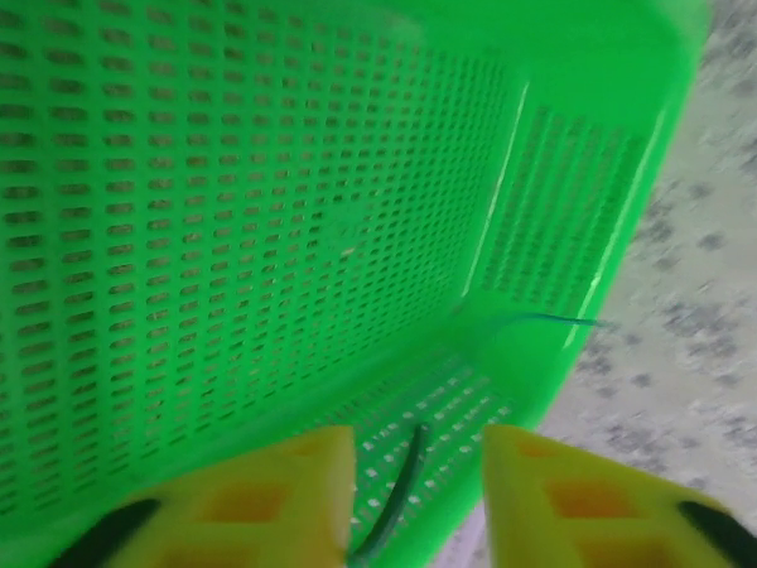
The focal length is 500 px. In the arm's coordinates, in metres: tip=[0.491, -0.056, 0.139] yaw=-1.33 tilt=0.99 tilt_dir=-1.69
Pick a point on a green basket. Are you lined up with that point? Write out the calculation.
Green basket: at (254, 215)
Going straight down, the gripper lands at: (103, 240)
Gap right in the image: about 0.049 m
Gap up in the image: about -0.020 m, after correcting for the viewing angle (in raw pixels, the point is above the landing spot)
Image right, in the arm's axes = (cos(yaw), sin(yaw)) = (cos(-1.33), sin(-1.33)) = (0.238, -0.971)
Image up, in the arm's axes = (-sin(yaw), cos(yaw)) = (0.971, 0.238)
Move = gap right * image right + gap up * image up = 0.049 * (0.238, -0.971) + (-0.020) * (0.971, 0.238) = (-0.008, -0.052) m
Target = tip + move = (0.491, -0.056) + (-0.008, -0.052) = (0.483, -0.108) m
Distance to move = sqrt((-0.008)^2 + (-0.052)^2) = 0.053 m
Lined up (within 0.02 m)? 0.053 >= 0.02, so no
